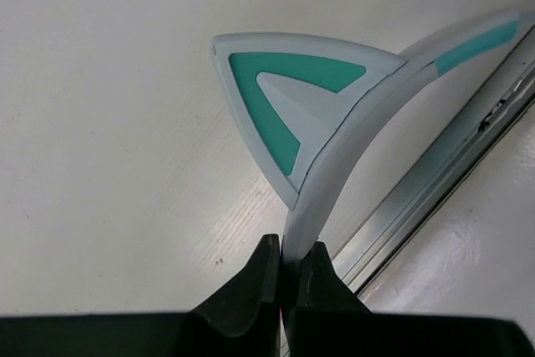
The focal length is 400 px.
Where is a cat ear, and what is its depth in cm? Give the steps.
Position in the image: (293, 86)
Opposite edges: (220, 37), (338, 127)
Span in the image = √((338 − 220)² + (127 − 37)²) = 148 px
Real span ≈ 4.0 cm
Distance from the camera = focal length × real span / span in the image = 400 × 4.0 / 148 = 10.8 cm
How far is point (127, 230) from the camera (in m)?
0.406
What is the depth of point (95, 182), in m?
0.402
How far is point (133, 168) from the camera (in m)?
0.394
